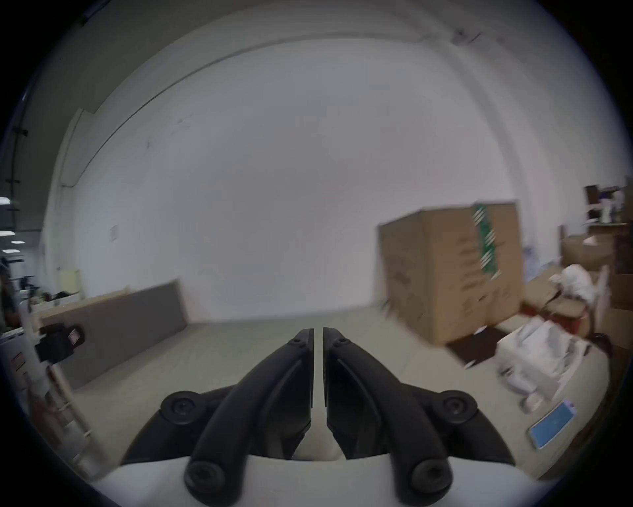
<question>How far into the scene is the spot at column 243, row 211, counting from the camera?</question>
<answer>It's about 46.2 inches away.</answer>
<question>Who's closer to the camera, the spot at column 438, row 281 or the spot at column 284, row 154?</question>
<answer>That's the spot at column 438, row 281.</answer>
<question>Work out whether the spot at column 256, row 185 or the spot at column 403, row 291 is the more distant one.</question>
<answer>The spot at column 256, row 185 lies farther out.</answer>
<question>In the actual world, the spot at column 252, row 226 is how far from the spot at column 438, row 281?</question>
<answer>Looks like 42.6 inches.</answer>
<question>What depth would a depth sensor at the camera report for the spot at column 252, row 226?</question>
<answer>It's 46.3 inches away.</answer>
